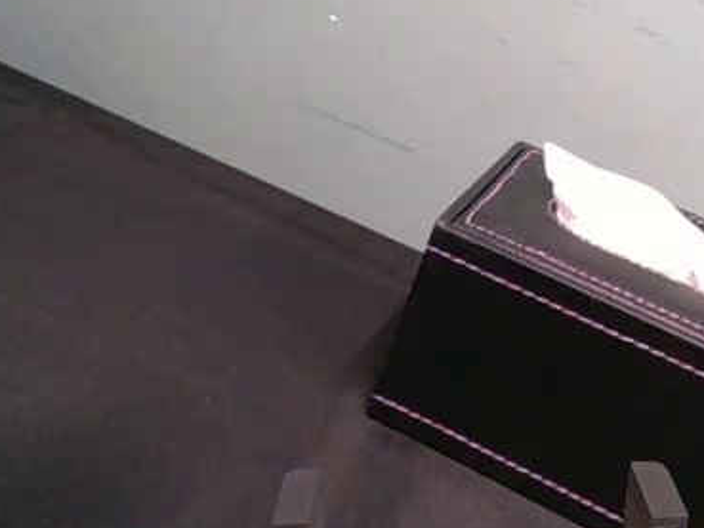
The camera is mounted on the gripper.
Which is closer to where the photo was taken from, point (128, 277) or point (455, 359)?
Answer: I'd say point (455, 359).
Is point (601, 140) further away from the camera than point (123, 340)? Write 1 for yes and 0 for no.
Answer: 1
Which sits closer to the camera, point (14, 319) or point (2, 426), in this frame?
Answer: Point (2, 426) is in front.
Point (147, 183) — depth?
Answer: It's about 43.2 centimeters away.
How far apart are point (128, 277) and point (2, 426) in real space, point to point?
Answer: ~10.3 centimeters
Please compute the straight-line distance between point (14, 319) and point (123, 340).
Answer: approx 4.2 centimeters
